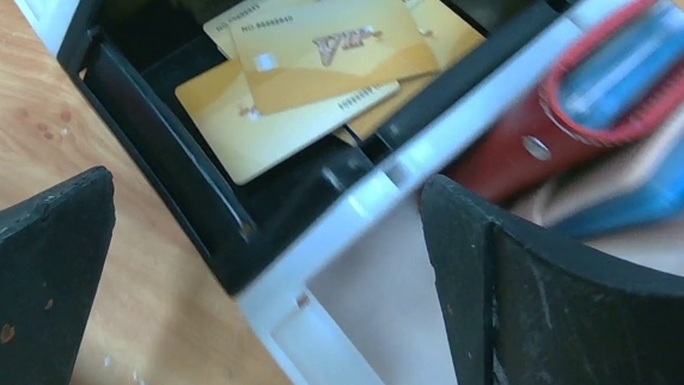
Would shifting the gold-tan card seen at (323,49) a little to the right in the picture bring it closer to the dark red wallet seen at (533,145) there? yes
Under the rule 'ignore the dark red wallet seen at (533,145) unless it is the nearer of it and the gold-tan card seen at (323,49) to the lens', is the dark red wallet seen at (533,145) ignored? no
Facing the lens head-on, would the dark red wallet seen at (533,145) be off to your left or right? left
